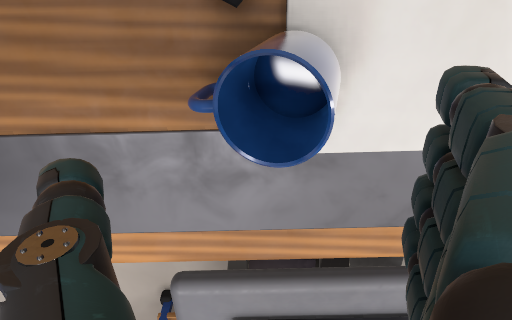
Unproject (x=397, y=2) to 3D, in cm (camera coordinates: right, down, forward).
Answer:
(12.3, -13.7, 29.0)

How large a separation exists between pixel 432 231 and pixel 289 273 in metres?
0.721

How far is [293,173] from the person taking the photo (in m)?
0.380

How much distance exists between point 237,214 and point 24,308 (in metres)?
0.323

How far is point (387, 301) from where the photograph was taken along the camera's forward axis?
2.673 ft

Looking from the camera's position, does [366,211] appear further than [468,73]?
Yes

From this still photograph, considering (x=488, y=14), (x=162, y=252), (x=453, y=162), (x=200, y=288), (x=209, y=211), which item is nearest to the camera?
(x=453, y=162)

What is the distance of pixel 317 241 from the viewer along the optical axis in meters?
0.437

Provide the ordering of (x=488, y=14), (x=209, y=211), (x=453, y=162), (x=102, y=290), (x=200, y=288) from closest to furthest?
(x=102, y=290), (x=453, y=162), (x=488, y=14), (x=209, y=211), (x=200, y=288)

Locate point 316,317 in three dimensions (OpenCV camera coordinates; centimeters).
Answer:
(15.3, 39.7, 84.3)

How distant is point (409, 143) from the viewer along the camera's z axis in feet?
1.175

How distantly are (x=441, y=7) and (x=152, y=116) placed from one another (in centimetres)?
29.0

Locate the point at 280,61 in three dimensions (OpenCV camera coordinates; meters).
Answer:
(0.023, -0.091, 0.310)

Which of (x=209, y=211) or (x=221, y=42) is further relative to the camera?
(x=209, y=211)

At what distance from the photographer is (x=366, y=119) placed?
0.344 metres

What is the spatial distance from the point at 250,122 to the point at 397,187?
0.204 meters

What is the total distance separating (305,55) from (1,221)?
0.420 metres

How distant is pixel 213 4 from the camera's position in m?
0.298

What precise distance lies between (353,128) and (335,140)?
0.022 metres

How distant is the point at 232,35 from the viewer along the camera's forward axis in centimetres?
31.1

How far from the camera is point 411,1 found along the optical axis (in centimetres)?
29.0

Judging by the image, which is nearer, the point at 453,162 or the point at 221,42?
the point at 453,162

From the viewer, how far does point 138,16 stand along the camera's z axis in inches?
11.90
